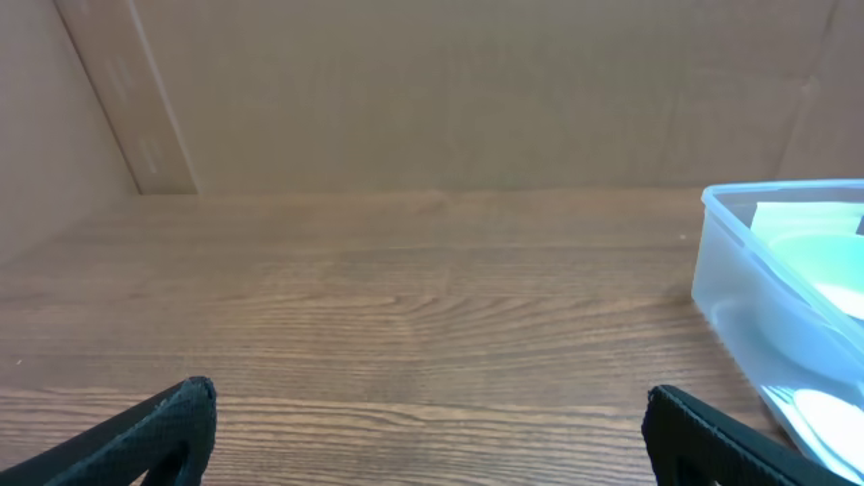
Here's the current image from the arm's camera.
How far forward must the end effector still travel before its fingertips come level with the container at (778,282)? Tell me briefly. Approx. 14.5 centimeters.
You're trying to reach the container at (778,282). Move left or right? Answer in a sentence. I'd say right.
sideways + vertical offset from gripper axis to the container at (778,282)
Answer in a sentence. Shift 19.9 centimeters to the right and 5.8 centimeters down.
